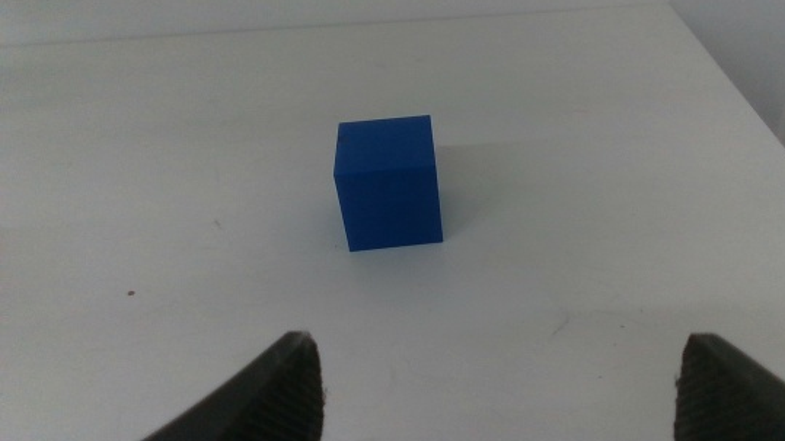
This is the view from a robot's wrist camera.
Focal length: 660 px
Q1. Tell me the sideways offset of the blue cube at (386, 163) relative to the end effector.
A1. Roughly 4.6 cm left.

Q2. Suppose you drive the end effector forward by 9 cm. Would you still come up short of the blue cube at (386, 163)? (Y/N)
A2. Y

